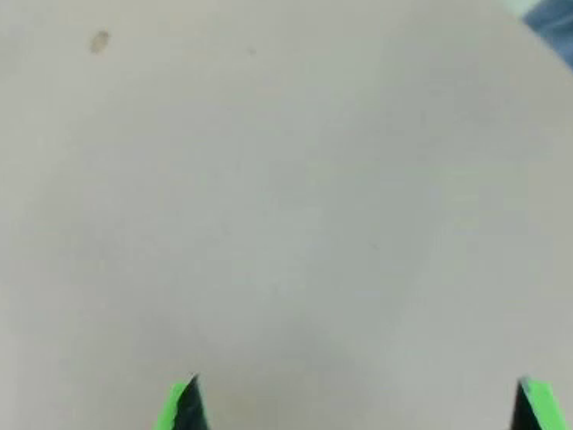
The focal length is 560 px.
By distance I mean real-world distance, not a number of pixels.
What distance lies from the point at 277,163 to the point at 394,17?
0.449 ft

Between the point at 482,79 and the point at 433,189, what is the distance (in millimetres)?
94

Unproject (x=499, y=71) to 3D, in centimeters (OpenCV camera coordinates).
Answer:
(15.2, -10.5, 37.6)

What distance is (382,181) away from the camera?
344 millimetres

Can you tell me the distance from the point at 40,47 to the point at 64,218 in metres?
0.112

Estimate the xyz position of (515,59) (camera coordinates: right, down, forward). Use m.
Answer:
(0.167, -0.117, 0.382)

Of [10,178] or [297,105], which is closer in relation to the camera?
[10,178]

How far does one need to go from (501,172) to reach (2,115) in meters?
0.326

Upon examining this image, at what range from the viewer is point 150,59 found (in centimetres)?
33.3

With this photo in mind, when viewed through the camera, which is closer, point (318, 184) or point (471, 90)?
point (318, 184)

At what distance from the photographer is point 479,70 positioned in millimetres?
373

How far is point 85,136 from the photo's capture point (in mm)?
317

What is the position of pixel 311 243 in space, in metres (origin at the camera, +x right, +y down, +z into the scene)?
(0.014, 0.017, 0.329)

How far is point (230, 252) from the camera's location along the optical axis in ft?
1.049

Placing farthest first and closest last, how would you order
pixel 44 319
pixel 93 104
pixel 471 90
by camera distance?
pixel 471 90 > pixel 93 104 > pixel 44 319

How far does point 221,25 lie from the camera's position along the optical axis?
1.134ft

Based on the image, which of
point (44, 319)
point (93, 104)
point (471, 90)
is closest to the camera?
point (44, 319)

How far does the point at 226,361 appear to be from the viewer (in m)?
0.308

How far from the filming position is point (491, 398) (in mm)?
331

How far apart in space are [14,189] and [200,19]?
6.12 inches

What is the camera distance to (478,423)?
32.6 centimetres

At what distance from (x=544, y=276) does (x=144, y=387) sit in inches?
10.55

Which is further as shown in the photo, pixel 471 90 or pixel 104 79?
pixel 471 90
